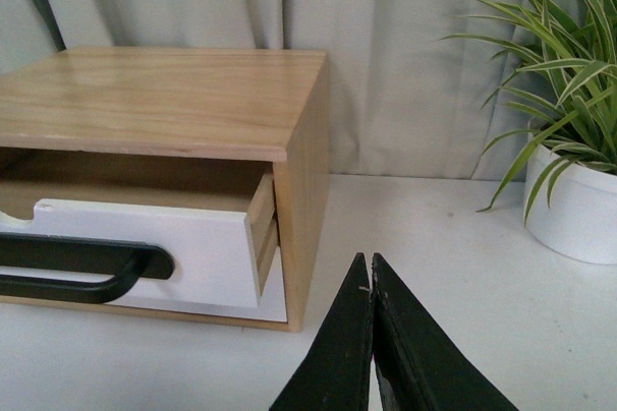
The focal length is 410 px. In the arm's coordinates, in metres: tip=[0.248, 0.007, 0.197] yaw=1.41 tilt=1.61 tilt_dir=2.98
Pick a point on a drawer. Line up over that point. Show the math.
Drawer: at (193, 239)
Spot straight below the gripper: below the image
Error right in the image ≈ -0.092 m
Error up in the image ≈ 0.123 m
Image right, in the arm's axes = (cos(yaw), sin(yaw)) = (cos(1.41), sin(1.41)) = (0.160, 0.987)
Image up, in the arm's axes = (-sin(yaw), cos(yaw)) = (-0.987, 0.160)
Move = error right * image right + error up * image up = -0.092 * (0.160, 0.987) + 0.123 * (-0.987, 0.160) = (-0.136, -0.071) m
Goal = tip + move = (0.248, 0.007) + (-0.136, -0.071) = (0.112, -0.064) m
Distance to move = sqrt((-0.136)^2 + (-0.071)^2) = 0.153 m
Lined up already (within 0.02 m)? 0.153 >= 0.02, so no
